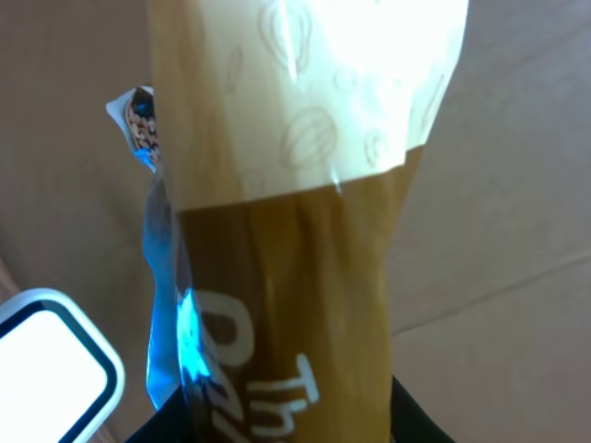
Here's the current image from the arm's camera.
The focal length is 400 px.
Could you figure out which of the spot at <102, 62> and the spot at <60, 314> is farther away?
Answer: the spot at <102, 62>
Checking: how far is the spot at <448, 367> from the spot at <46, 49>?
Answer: 35.7 centimetres
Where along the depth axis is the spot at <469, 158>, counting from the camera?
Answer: 24.1 centimetres
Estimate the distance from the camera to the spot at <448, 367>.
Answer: 26.6 centimetres
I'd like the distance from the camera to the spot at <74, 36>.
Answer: 27.7 centimetres
